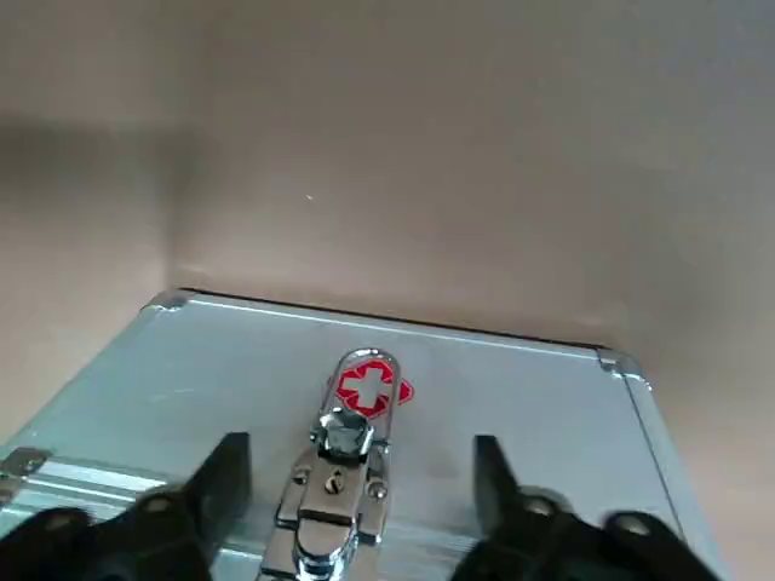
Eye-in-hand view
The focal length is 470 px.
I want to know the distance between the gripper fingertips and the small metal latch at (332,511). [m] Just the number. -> 0.024
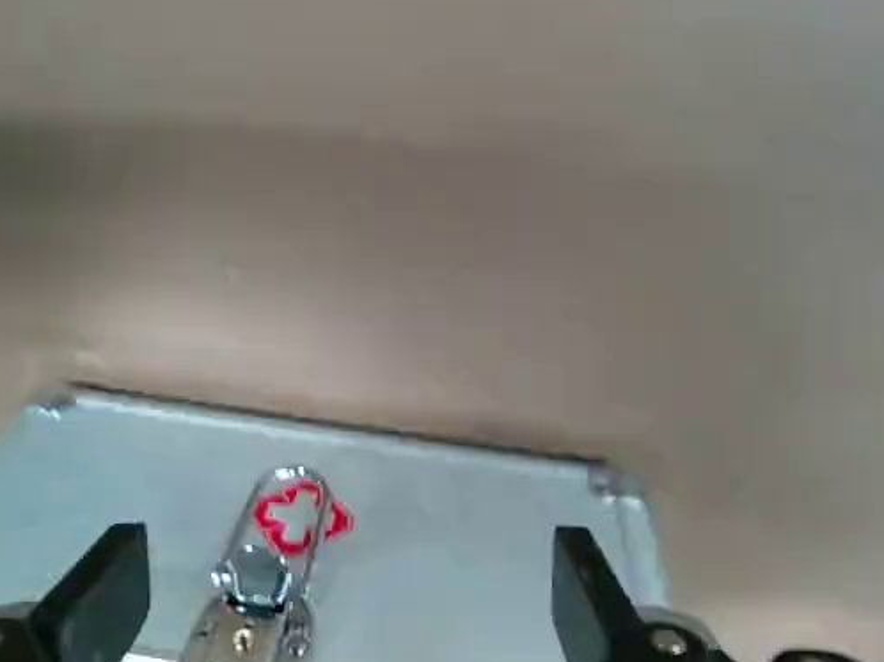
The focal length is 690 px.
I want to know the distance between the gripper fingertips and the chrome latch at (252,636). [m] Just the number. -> 0.050
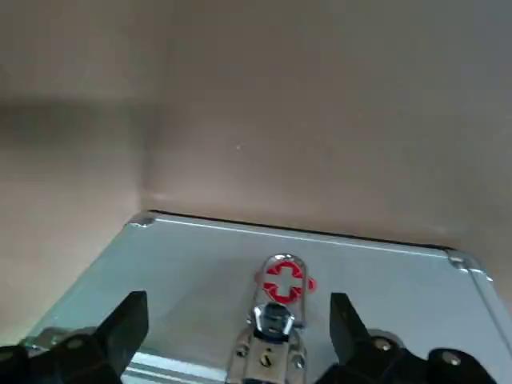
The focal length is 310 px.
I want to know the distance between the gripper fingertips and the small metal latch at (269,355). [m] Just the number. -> 0.032
